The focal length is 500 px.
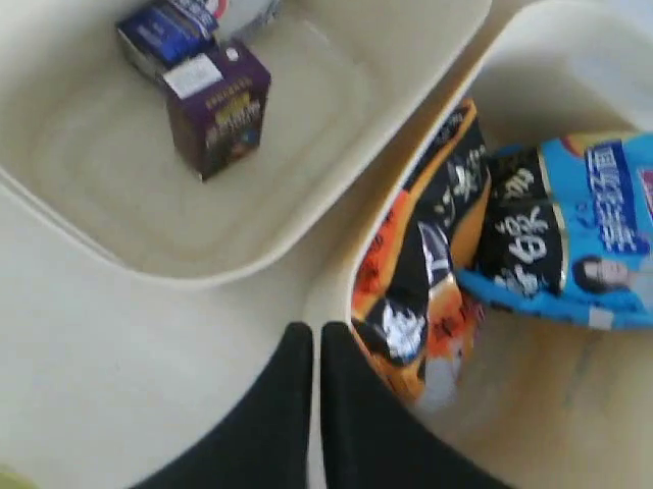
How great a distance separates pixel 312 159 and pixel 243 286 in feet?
0.335

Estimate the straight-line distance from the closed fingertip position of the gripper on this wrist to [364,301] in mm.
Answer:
92

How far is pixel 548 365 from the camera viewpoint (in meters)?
0.322

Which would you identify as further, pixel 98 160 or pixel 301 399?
pixel 98 160

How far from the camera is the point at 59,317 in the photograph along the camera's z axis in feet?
0.985

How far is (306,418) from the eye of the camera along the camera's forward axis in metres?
0.079

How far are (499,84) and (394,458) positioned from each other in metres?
0.313

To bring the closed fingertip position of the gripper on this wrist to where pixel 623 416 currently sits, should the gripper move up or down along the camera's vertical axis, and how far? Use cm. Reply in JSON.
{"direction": "down", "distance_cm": 6.4}

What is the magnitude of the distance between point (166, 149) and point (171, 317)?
11.0 centimetres

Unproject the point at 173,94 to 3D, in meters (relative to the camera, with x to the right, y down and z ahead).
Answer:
(-0.078, -0.066, 0.260)

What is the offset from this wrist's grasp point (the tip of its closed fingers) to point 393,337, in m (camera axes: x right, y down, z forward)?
(0.030, 0.017, 0.094)

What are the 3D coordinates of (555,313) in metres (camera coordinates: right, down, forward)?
(0.114, 0.045, 0.251)

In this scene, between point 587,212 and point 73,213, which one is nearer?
point 587,212

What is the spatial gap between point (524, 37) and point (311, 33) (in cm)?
15.9

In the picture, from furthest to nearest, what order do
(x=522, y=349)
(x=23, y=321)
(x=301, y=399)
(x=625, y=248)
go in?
(x=522, y=349) > (x=23, y=321) > (x=625, y=248) > (x=301, y=399)

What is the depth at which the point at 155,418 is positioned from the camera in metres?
0.300

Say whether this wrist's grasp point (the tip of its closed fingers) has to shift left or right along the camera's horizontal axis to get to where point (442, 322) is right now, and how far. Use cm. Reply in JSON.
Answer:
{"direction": "right", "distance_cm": 6.1}

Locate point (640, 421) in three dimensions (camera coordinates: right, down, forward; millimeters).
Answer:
(150, 95, 241)

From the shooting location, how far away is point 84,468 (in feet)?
0.939

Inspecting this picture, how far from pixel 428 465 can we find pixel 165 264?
28.0 cm

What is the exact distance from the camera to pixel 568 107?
0.330 m

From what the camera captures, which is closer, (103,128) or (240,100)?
(240,100)

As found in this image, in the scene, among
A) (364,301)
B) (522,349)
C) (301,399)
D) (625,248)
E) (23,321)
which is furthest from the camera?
(522,349)

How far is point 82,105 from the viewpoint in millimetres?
319

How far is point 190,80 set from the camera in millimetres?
262

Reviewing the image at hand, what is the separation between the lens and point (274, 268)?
1.106 ft

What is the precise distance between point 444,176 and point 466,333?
0.284 ft
